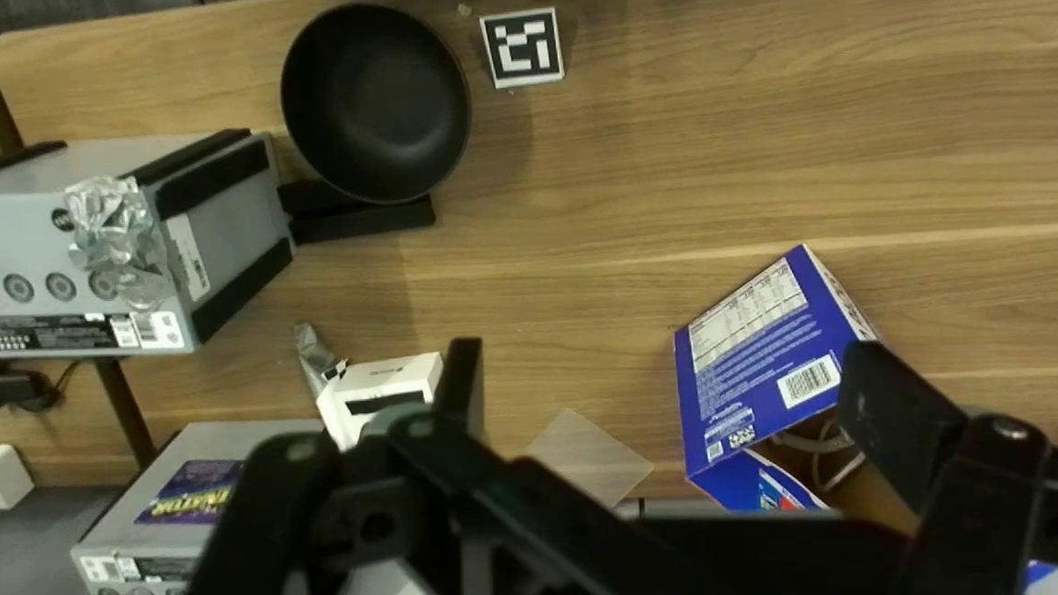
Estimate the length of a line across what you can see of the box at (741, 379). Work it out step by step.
Real span: about 19.0 cm
Edges: (682, 434), (842, 289)
Apparent span = sqrt((842 - 682)^2 + (434 - 289)^2) = 216 px
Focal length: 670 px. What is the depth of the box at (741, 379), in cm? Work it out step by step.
Depth = focal length * real span / apparent span = 670 * 19.0 / 216 = 58.9 cm
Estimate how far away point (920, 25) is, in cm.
57.5
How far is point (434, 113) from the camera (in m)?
0.649
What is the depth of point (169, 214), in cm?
52.1
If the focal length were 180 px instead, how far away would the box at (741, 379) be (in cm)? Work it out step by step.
Depth = focal length * real span / apparent span = 180 * 19.0 / 216 = 15.8 cm
